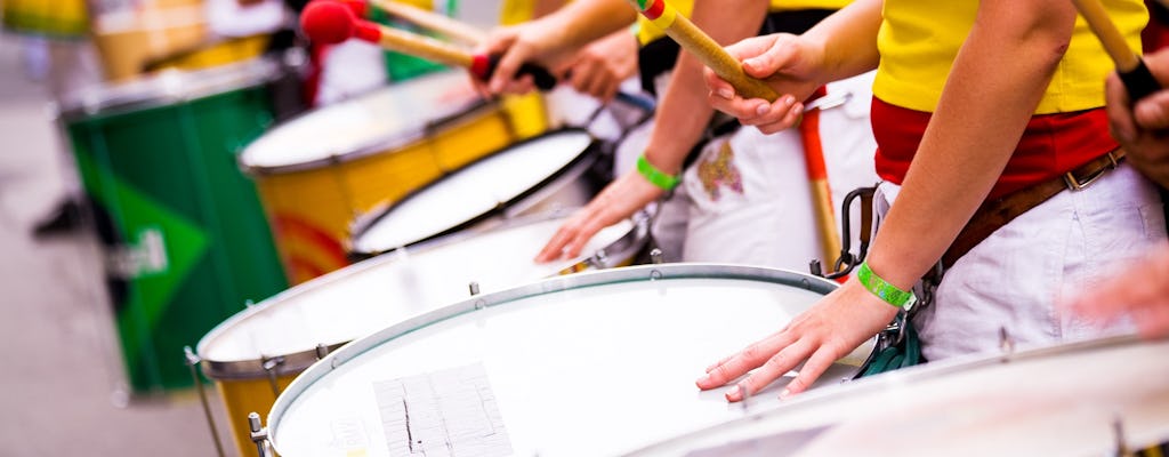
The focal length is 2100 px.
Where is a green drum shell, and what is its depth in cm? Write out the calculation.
Pixel: (177, 208)
Opposite edges: (175, 72), (177, 386)
Size in pixels = sqrt((177 - 175)^2 + (386 - 72)^2) = 314 px
Real size: about 51.7 cm
Depth = focal length * real size / size in pixels = 2100 * 51.7 / 314 = 345.8 cm
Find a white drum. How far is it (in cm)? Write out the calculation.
Pixel: (488, 192)
Opposite edges: (352, 241), (597, 152)
Size in pixels = sqrt((597 - 352)^2 + (241 - 152)^2) = 261 px
Real size: about 31.6 cm
Depth = focal length * real size / size in pixels = 2100 * 31.6 / 261 = 254.3 cm
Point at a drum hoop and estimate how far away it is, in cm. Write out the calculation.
Pixel: (533, 291)
Opposite edges: (276, 399), (832, 282)
Size in pixels = sqrt((832 - 276)^2 + (399 - 282)^2) = 568 px
Real size: about 53.5 cm
Depth = focal length * real size / size in pixels = 2100 * 53.5 / 568 = 197.8 cm
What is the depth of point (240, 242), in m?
3.484
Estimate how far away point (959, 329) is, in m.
1.842
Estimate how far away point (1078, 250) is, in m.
1.782
